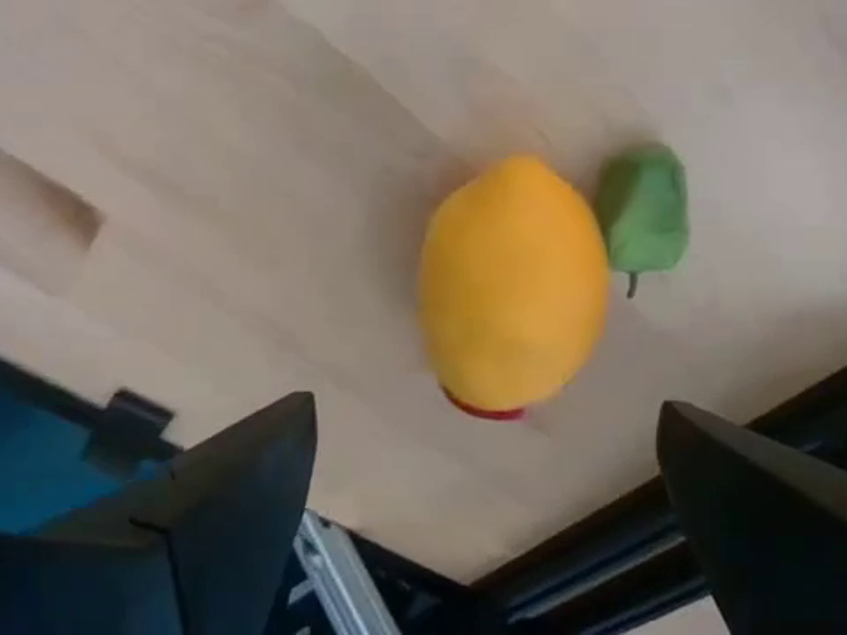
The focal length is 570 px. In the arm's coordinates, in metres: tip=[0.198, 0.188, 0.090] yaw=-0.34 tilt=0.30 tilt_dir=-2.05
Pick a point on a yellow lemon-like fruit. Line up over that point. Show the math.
Yellow lemon-like fruit: at (514, 276)
Spot straight below the gripper: (490, 272)
Offset right in the image ≈ 0.007 m
Offset up in the image ≈ -0.001 m
Image right, in the arm's axes = (cos(yaw), sin(yaw)) = (cos(-0.34), sin(-0.34)) = (0.943, -0.333)
Image up, in the arm's axes = (-sin(yaw), cos(yaw)) = (0.333, 0.943)
Move = offset right × image right + offset up × image up = 0.007 × (0.943, -0.333) + (-0.001) × (0.333, 0.943) = (0.006, -0.003) m
Target = tip + move = (0.198, 0.188) + (0.006, -0.003) = (0.204, 0.185) m
Length of the move = √(0.006² + (-0.003)²) = 0.007 m
Lined up to begin with (within 0.02 m)? 0.007 < 0.02, so yes
